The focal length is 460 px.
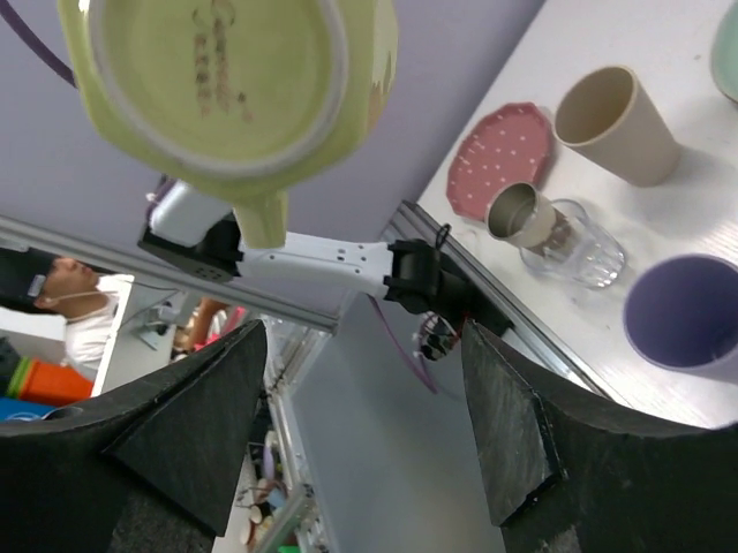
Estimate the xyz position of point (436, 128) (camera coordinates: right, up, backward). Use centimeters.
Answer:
(11.0, 27.5, -85.0)

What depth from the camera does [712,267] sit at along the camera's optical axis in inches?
12.65

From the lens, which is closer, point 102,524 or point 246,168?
point 102,524

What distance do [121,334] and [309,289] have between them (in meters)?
0.41

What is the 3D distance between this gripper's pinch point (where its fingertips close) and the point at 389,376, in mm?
637

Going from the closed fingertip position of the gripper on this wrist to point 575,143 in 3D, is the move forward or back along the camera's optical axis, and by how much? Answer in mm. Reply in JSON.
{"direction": "forward", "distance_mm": 296}

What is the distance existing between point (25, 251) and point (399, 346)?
67.6cm

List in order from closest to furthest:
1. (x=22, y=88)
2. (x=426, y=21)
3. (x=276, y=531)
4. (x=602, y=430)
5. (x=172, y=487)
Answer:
(x=602, y=430), (x=172, y=487), (x=22, y=88), (x=426, y=21), (x=276, y=531)

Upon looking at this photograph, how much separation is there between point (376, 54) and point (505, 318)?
1.797 ft

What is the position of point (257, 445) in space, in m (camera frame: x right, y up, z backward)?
(-0.682, -0.968, -2.553)

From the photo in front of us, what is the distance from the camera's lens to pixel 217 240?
21.38 inches

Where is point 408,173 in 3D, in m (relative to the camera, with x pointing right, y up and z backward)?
(0.060, 0.197, -0.881)

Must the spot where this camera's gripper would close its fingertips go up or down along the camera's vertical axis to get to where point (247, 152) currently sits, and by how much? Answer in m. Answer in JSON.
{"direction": "up", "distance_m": 0.044}

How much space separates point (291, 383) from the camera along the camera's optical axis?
1.05m

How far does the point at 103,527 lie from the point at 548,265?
22.70 inches

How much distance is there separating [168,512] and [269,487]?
2.58m

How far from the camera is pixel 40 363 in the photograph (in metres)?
2.60

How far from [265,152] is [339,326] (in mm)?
876

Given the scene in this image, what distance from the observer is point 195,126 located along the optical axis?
9.2cm

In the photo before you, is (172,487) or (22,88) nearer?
(172,487)

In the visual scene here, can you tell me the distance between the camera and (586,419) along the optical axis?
2.76 inches

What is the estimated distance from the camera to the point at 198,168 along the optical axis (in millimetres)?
96

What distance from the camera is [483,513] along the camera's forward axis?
1.759 feet

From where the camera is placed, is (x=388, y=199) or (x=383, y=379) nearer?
(x=383, y=379)

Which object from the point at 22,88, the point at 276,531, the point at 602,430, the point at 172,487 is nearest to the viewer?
the point at 602,430

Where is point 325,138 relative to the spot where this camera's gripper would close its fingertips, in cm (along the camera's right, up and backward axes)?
(-0.6, 4.7, 5.4)

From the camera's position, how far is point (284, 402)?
1.03m
